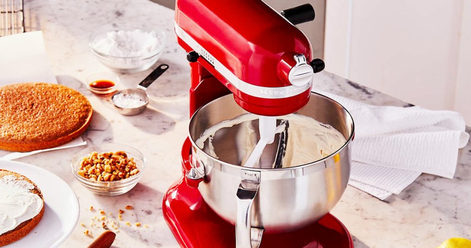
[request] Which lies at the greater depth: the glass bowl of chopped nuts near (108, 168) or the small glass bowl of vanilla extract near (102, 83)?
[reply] small glass bowl of vanilla extract
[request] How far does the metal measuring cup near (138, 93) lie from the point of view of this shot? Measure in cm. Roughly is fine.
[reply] 157
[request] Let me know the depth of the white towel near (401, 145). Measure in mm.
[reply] 1419
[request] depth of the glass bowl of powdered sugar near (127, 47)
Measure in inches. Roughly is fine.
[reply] 66
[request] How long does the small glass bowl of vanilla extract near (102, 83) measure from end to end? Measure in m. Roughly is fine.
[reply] 0.06
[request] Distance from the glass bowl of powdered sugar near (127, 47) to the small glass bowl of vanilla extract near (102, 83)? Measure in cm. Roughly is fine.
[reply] 11
